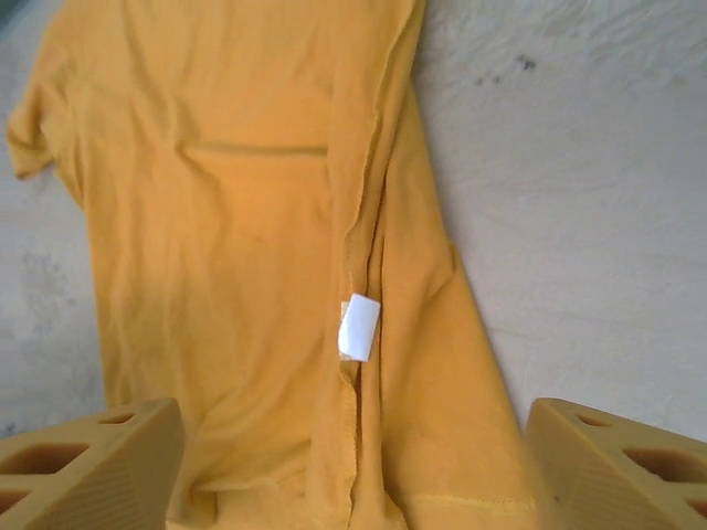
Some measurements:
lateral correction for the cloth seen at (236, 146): left
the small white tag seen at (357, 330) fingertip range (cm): 12.4
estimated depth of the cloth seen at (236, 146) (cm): 33.9
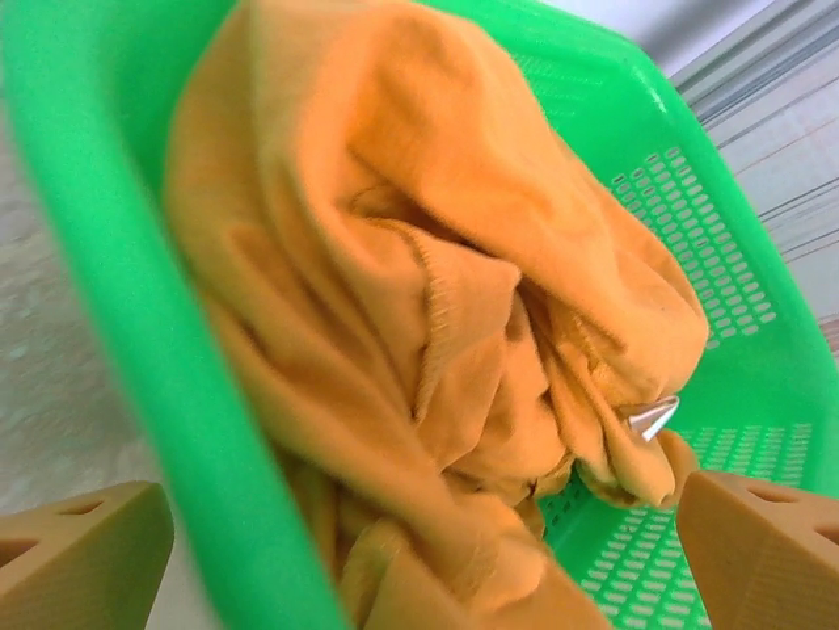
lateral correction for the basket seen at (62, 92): left
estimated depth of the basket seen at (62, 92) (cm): 8.2
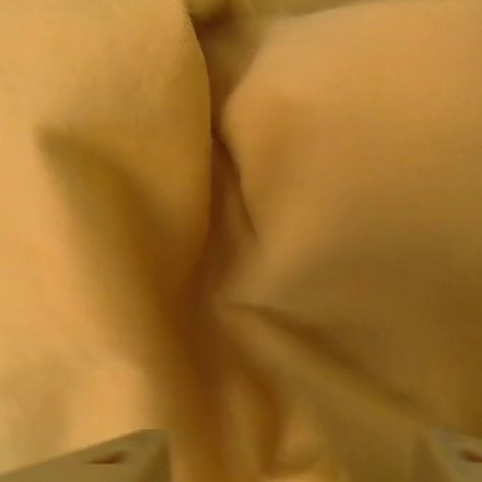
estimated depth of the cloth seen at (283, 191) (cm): 11.3
